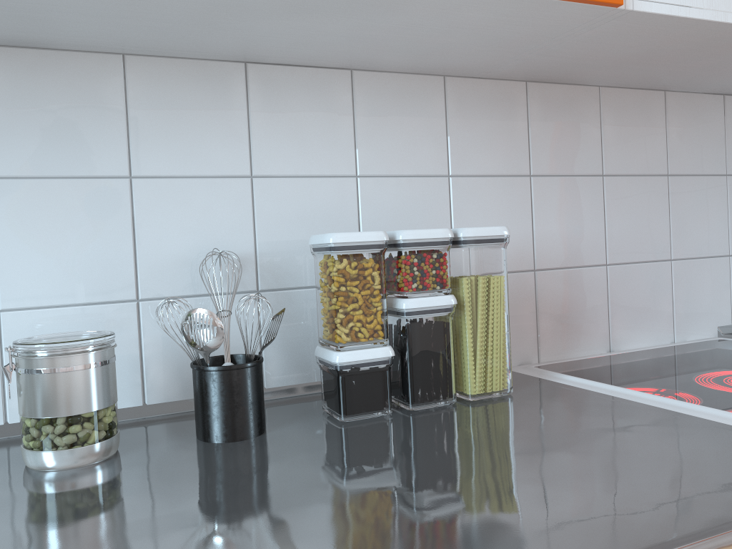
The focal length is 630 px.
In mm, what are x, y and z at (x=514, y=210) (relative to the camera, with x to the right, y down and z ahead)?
(325, -111, 1230)

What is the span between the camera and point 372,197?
1112mm

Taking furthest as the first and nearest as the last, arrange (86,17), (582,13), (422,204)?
1. (422,204)
2. (582,13)
3. (86,17)

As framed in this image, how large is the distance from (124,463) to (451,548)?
424 mm

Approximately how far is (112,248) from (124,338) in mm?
136

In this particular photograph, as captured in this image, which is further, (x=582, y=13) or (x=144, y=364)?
(x=144, y=364)

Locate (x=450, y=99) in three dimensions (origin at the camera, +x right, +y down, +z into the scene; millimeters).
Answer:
(192, -311, 1173)

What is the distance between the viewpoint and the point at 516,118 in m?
1.23

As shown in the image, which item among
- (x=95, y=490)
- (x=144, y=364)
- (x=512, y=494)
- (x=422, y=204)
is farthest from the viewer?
(x=422, y=204)

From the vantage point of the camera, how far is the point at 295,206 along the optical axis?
1057 mm

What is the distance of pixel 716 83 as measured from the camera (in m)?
1.35

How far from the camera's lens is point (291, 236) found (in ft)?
3.46

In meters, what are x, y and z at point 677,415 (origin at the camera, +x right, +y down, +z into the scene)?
(0.43, 0.19, 0.82)

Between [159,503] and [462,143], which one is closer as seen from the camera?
[159,503]

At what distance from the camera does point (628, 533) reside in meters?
0.50

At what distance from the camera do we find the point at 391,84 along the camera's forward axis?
1.13 meters

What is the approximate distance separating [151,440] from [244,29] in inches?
22.5

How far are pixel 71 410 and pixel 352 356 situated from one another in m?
0.35

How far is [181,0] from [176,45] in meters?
0.17

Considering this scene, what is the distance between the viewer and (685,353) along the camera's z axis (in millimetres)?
1243

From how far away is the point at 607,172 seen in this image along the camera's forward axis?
1.32 metres

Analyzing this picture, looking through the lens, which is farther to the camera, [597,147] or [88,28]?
[597,147]

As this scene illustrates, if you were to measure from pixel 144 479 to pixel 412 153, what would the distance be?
2.35 feet
